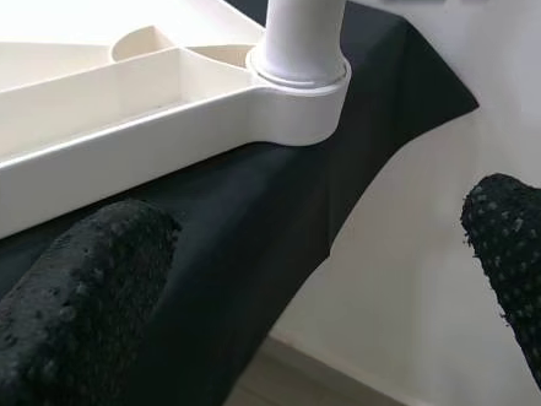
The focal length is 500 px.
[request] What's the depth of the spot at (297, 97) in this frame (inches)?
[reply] 10.1 in
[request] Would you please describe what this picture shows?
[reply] The picture shows two dark, textured gripper fingers near a black sheet-like material, with a white plastic structure that has open compartments and a round white post above it, and a pale wall and a bit of floor beyond.
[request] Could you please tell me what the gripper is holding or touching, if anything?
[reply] The gripper doesn't appear to be holding anything, as there is open space between its two dark, textured fingers.
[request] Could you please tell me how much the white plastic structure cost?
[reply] I'm sorry, but I can't tell the price of the white plastic structure from a photo.
